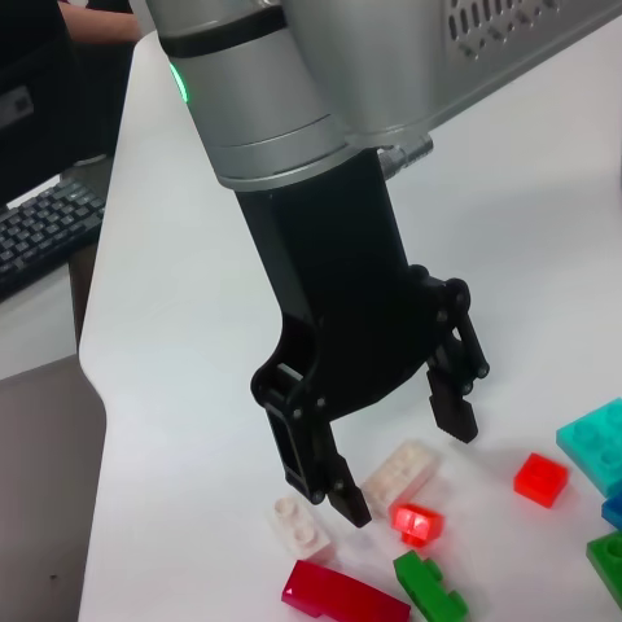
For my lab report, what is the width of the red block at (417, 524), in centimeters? 2.1 cm
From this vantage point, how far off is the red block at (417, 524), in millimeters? 311 mm
